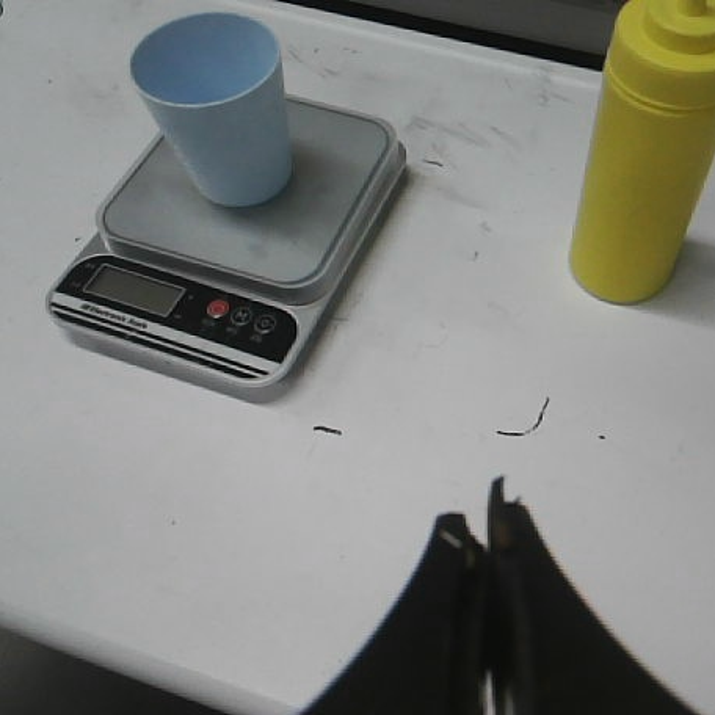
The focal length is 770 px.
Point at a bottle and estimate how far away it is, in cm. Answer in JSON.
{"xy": [679, 54], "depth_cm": 33.5}
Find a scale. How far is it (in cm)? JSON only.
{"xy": [190, 289], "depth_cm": 43.9}
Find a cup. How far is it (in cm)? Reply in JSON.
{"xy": [209, 71], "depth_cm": 42.9}
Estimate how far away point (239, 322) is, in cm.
42.8
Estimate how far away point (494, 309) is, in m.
0.464
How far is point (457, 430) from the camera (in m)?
0.418
